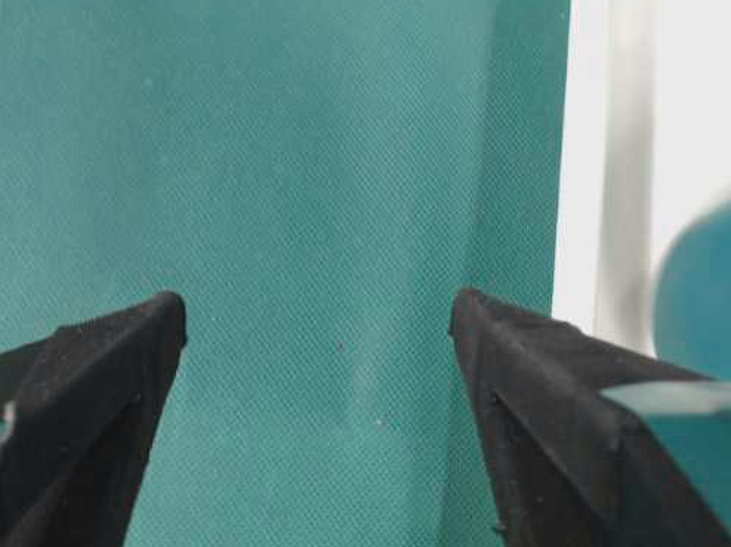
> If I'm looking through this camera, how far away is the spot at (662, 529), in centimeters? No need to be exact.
8
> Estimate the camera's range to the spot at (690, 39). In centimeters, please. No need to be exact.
30
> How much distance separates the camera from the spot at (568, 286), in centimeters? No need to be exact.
23
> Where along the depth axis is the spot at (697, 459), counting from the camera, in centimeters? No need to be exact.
8
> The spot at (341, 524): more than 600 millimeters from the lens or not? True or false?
False
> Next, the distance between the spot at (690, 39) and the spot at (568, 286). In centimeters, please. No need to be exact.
11
